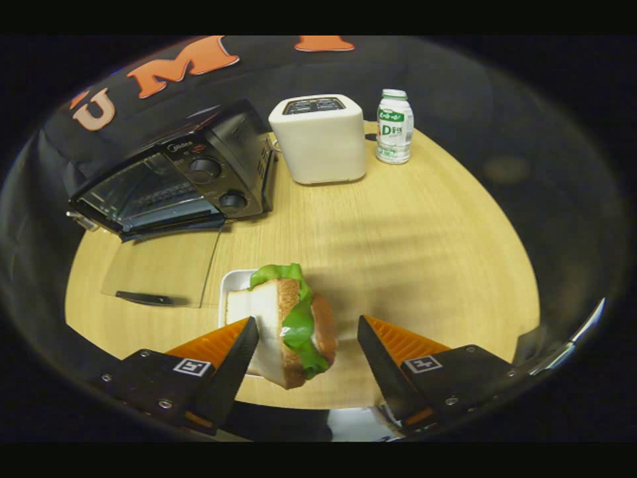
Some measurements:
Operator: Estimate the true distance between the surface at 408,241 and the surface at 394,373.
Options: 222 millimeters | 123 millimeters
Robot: 222 millimeters
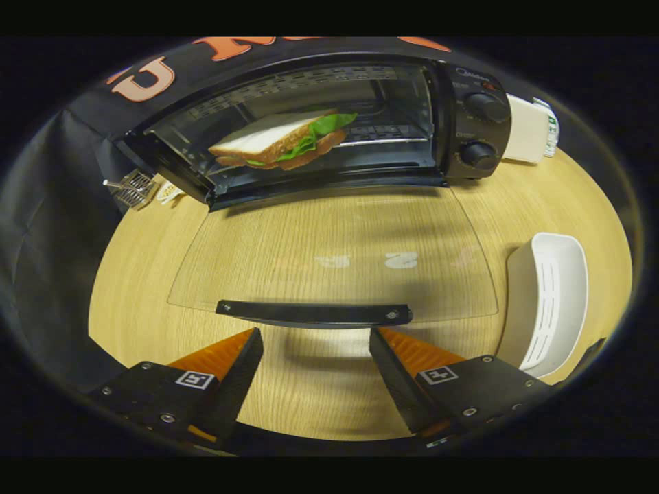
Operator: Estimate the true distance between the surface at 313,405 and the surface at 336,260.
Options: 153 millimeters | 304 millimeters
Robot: 153 millimeters
